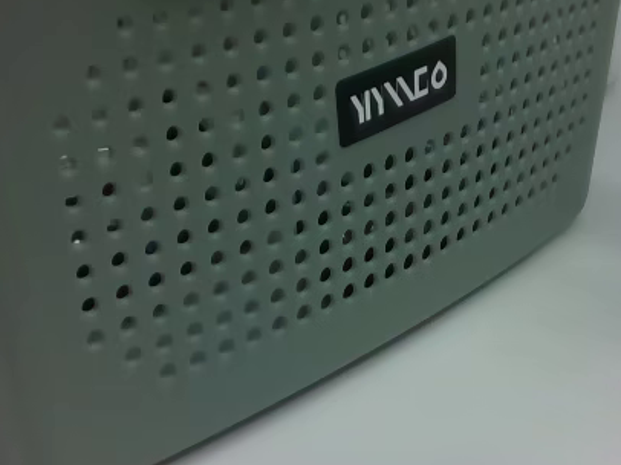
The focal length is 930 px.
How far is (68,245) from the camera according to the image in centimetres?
24.0

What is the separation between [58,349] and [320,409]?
0.348 feet

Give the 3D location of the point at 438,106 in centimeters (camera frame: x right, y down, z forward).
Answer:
(4.4, -4.3, 32.1)

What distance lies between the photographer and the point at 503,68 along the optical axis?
34.4cm

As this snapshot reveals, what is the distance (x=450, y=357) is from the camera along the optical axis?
349mm

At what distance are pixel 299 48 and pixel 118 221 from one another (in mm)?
72

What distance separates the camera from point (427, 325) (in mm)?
370

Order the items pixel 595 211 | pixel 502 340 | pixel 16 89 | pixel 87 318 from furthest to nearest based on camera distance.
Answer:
1. pixel 595 211
2. pixel 502 340
3. pixel 87 318
4. pixel 16 89

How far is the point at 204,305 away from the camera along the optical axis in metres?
0.275

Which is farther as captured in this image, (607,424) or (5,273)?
(607,424)

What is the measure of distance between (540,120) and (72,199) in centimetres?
21.0

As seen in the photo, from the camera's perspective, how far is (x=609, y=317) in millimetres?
372

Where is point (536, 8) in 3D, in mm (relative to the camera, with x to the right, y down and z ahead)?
(83, -83, 348)

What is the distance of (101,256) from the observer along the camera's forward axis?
24.7 cm

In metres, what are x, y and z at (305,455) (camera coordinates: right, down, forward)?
(-0.002, 0.072, 0.301)

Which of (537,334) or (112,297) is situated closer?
(112,297)

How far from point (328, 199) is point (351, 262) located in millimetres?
30

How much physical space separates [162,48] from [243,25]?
26mm

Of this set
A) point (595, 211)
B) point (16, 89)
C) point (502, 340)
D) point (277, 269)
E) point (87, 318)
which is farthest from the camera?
point (595, 211)

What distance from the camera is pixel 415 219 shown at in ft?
1.082

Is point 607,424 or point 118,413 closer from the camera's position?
point 118,413

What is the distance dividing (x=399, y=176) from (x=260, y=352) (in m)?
0.076

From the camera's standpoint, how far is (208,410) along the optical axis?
291 mm
